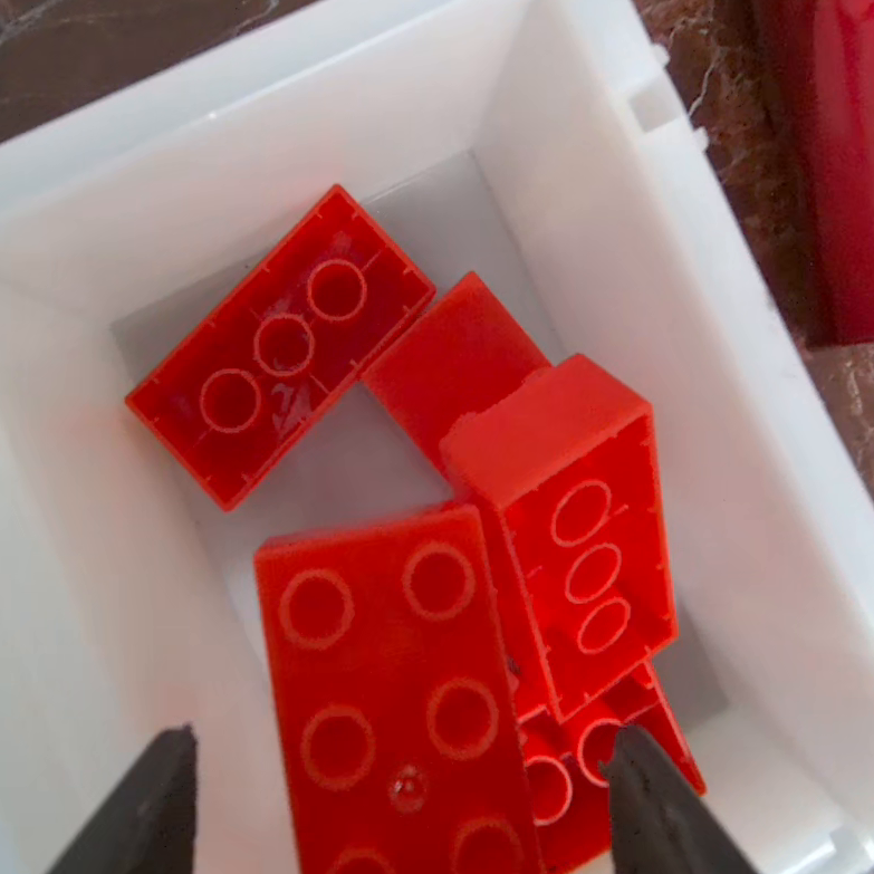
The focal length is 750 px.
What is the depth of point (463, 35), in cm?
12.6
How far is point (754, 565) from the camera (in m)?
0.14
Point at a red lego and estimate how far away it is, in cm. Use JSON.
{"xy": [326, 301], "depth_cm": 16.7}
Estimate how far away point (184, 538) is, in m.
0.17
